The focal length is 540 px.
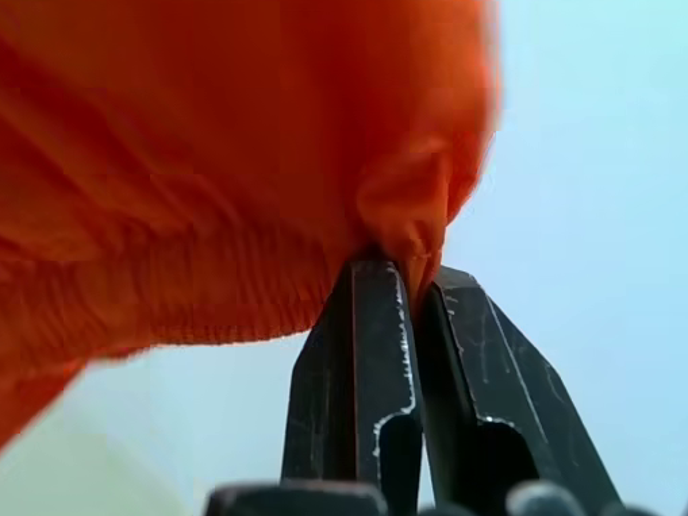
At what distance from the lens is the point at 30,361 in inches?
5.28

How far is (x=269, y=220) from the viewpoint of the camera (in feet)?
0.357

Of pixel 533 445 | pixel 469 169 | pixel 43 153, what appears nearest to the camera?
pixel 533 445

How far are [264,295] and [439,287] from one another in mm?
50

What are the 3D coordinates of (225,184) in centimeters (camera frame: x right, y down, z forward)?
(-2.4, -1.5, 10.8)

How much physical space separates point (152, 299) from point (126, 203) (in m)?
0.023

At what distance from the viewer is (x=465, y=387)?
0.206 ft

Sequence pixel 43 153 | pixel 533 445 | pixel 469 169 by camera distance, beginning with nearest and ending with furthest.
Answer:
1. pixel 533 445
2. pixel 469 169
3. pixel 43 153

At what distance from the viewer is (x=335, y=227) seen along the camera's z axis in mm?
97

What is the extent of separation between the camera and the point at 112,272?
12.4 centimetres

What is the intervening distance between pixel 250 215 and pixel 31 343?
67mm

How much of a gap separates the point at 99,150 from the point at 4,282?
0.046 metres

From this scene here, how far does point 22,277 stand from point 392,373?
0.343 feet

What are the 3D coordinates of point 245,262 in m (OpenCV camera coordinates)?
(-0.021, 0.001, 0.114)

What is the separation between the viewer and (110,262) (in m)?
0.123

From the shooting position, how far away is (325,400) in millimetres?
64

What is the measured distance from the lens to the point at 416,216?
7.9cm

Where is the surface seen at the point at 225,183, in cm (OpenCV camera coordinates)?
(-2.4, -1.5, 10.8)

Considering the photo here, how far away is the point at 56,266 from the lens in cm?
12.5

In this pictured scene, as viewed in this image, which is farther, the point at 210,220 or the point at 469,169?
the point at 210,220

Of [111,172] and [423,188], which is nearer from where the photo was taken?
[423,188]

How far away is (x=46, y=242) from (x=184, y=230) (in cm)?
3.3

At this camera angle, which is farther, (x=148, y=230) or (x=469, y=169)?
(x=148, y=230)
